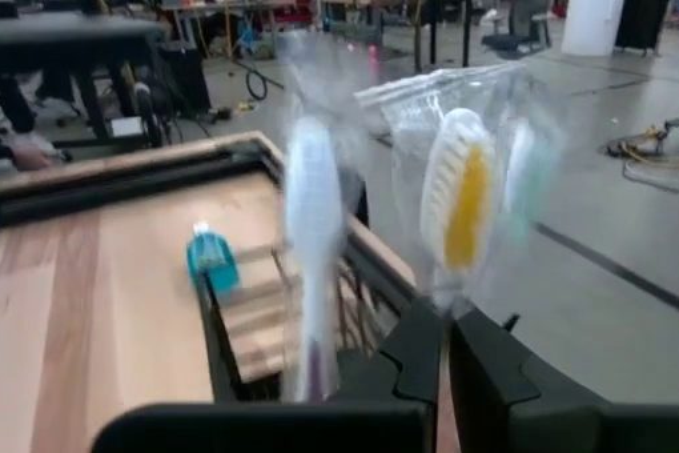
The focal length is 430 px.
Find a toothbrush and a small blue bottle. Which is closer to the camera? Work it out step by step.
Toothbrush: at (461, 175), depth: about 8.9 cm
Small blue bottle: at (209, 252), depth: about 37.4 cm
Depths: 8.9 < 37.4
Closer: toothbrush
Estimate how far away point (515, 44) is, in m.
3.879
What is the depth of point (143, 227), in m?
0.456
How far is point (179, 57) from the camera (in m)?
3.215
